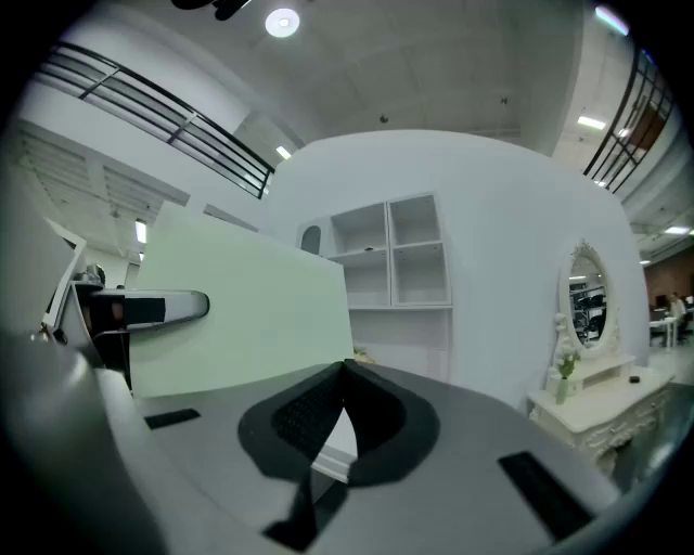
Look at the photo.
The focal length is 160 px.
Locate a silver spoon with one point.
Not in this picture.
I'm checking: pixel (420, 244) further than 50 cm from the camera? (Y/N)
Y.
